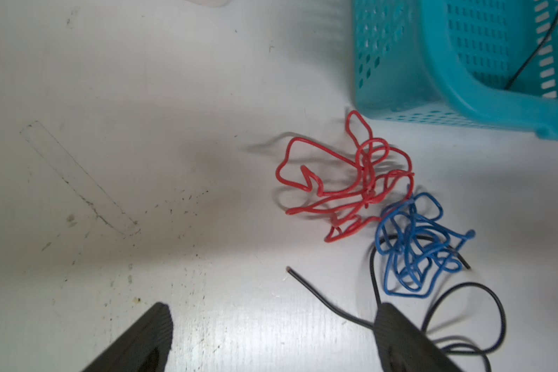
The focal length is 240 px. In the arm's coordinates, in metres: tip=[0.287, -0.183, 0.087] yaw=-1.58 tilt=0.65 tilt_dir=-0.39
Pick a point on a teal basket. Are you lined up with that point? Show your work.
Teal basket: pixel (447, 36)
Where the gripper would land if it went straight down: (245, 272)
Error right in the picture ≈ 0.057 m
Error up in the picture ≈ 0.101 m
Picture right, in the arm's axes = (cos(yaw), sin(yaw)) = (cos(-1.58), sin(-1.58)) = (-0.009, -1.000)
Picture up, in the arm's axes = (-sin(yaw), cos(yaw)) = (1.000, -0.009)
Move = error right * picture right + error up * picture up = 0.057 * (-0.009, -1.000) + 0.101 * (1.000, -0.009) = (0.100, -0.058) m
Goal = tip + move = (0.287, -0.183) + (0.100, -0.058) = (0.387, -0.241) m
Length of the move = sqrt(0.100^2 + (-0.058)^2) = 0.116 m
Lined up (within 0.02 m)? 0.116 >= 0.02, so no
